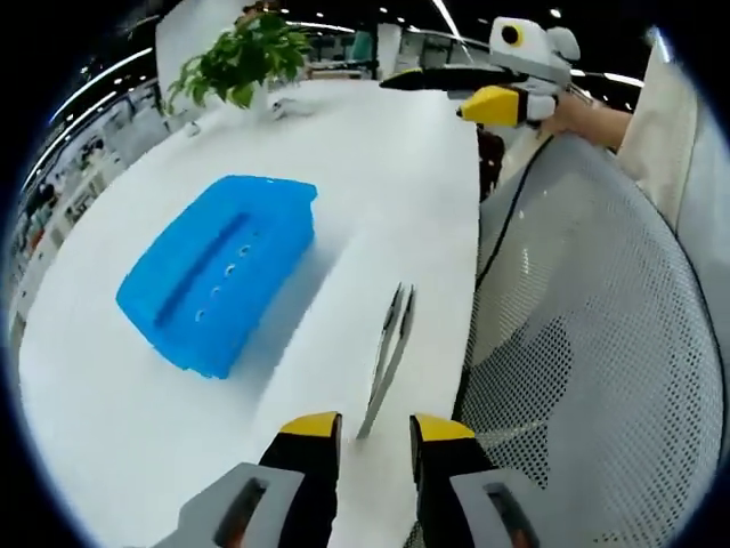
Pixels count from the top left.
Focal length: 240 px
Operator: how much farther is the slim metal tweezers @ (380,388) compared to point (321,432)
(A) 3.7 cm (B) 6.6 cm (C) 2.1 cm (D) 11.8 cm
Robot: B
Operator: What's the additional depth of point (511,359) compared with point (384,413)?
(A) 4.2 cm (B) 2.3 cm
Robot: A
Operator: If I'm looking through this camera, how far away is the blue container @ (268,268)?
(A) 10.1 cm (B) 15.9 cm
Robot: B
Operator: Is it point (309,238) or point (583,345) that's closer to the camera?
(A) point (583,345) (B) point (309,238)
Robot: A
